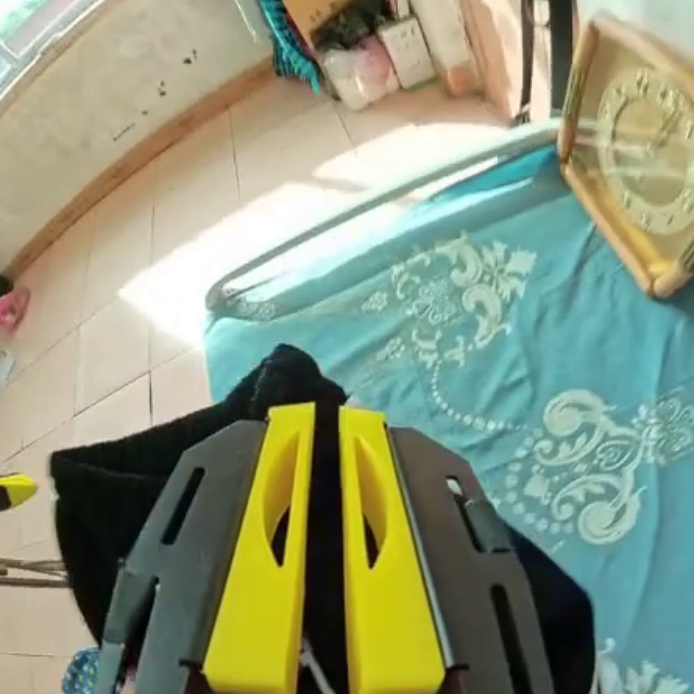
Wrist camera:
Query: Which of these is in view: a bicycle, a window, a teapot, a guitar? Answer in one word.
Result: Window
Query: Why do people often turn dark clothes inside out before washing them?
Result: To help keep the color from fading
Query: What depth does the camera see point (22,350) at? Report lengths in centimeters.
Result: Point (22,350) has a depth from the camera of 276.7 centimetres.
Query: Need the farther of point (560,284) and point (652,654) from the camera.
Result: Depth comparison of point (560,284) and point (652,654): the farther is point (560,284).
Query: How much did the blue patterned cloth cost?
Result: The photo doesn't show what the blue patterned cloth cost.
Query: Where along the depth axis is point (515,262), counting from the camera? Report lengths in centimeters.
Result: From where the picture was taken, point (515,262) is about 90.2 centimetres away.
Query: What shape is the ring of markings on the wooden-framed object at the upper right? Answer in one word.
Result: Round
